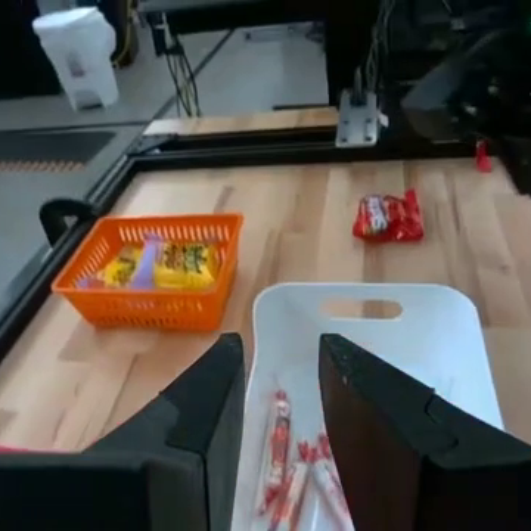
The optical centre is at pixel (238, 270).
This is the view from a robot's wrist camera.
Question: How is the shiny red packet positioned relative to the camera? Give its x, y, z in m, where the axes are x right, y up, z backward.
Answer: (0.151, 0.055, -0.477)

